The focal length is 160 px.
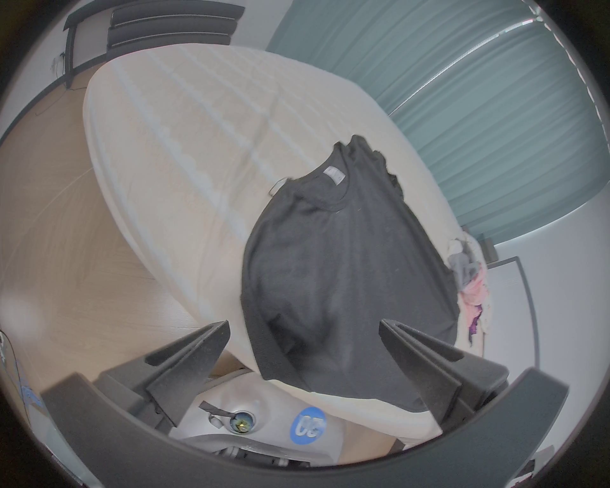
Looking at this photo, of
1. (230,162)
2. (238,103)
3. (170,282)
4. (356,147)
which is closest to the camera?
(170,282)

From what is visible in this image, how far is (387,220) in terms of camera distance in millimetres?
290

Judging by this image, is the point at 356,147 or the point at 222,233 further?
the point at 356,147

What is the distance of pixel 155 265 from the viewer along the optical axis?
11.5 cm

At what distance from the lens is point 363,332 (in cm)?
17.5

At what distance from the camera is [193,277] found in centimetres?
11.9

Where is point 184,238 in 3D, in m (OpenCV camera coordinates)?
(-0.103, -0.005, 0.121)

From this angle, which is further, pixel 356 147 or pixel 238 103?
pixel 356 147

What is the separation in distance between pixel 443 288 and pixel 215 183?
1.769 feet

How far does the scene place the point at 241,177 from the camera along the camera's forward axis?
16.4 centimetres

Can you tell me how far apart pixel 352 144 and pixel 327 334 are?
0.339 metres

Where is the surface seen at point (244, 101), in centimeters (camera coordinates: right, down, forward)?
(-9.8, -23.0, 20.5)

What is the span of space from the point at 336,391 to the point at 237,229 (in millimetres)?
200

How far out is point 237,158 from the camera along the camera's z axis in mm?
168

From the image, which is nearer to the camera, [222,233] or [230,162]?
[222,233]

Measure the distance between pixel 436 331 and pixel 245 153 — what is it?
0.495 meters

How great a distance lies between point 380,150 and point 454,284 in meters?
0.499

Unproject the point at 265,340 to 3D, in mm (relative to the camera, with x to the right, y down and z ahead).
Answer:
(-33, 81, 125)

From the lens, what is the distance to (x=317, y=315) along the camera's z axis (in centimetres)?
15.3

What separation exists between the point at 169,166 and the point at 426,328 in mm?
474

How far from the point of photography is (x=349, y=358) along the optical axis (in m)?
0.153

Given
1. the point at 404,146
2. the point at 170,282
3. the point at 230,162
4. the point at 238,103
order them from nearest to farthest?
the point at 170,282
the point at 230,162
the point at 238,103
the point at 404,146

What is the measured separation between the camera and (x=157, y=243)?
0.365 ft
